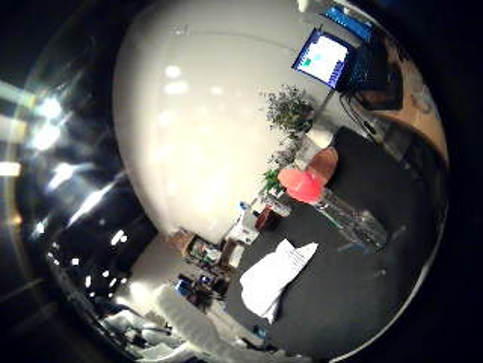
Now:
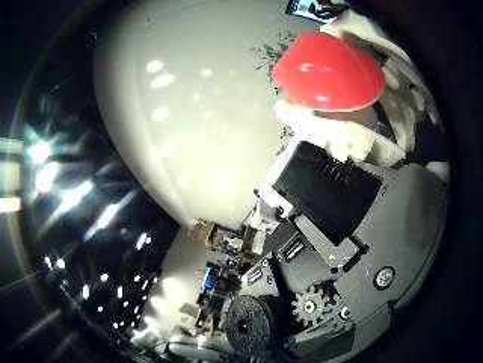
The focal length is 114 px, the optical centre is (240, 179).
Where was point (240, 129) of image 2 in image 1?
[236, 150]
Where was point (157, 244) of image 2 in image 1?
[131, 245]
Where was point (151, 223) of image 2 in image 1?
[130, 222]
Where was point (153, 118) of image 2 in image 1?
[159, 120]
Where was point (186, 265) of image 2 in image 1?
[157, 274]
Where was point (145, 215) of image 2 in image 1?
[126, 213]
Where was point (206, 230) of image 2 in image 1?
[185, 239]
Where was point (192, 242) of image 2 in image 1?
[168, 250]
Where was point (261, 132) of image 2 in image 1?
[253, 155]
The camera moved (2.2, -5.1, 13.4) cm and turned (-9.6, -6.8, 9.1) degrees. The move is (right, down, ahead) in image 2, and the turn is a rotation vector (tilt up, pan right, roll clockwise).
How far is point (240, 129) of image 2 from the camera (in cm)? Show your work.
Match in image 1: (236, 150)
Lens distortion: small
Without the rotation = (236, 150) rotated by (9.6, 6.8, -9.1) degrees = (243, 129)
Parallax in x = 243 - 240 = 3 px, too small to triangulate
Depth by eye: about 68.2 cm
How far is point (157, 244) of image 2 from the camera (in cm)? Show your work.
Match in image 1: (131, 245)
Lens distortion: too large to triangulate
Depth by eye: about 421.7 cm
